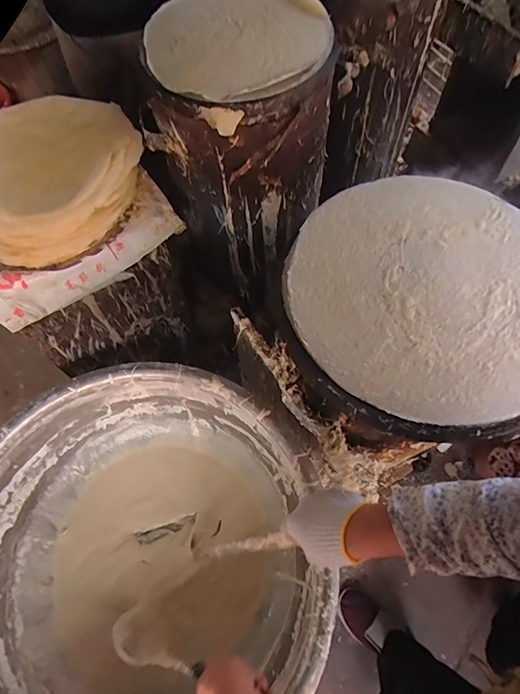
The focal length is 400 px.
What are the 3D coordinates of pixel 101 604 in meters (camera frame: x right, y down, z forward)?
(-0.272, 0.441, 0.667)

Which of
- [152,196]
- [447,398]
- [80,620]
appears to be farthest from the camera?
[152,196]

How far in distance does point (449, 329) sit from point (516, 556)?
0.256m

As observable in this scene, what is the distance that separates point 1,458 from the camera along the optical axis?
2.087 ft

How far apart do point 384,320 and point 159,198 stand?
0.642m

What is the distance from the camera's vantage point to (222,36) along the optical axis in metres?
0.780

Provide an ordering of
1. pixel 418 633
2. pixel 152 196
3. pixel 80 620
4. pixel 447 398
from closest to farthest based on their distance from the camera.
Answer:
pixel 447 398
pixel 80 620
pixel 152 196
pixel 418 633

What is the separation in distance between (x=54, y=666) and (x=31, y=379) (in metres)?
1.043

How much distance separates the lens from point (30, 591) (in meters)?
0.672

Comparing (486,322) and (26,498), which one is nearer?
(486,322)

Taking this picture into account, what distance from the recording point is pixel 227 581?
27.14 inches

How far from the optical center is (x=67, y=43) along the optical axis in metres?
1.188

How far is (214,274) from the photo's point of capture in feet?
4.047

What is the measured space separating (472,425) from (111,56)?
1392 mm

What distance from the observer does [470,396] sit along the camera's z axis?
1.543 feet

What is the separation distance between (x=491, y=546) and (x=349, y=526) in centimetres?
13.3

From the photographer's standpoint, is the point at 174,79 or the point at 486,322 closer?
the point at 486,322

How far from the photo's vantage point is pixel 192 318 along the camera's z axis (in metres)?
1.296

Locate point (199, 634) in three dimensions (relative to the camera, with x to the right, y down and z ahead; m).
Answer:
(-0.101, 0.481, 0.652)

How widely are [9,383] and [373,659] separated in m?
1.444

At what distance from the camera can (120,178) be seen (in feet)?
2.623

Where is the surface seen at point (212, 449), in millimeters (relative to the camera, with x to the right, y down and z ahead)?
(-94, 202, 782)

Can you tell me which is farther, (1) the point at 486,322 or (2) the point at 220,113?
(2) the point at 220,113
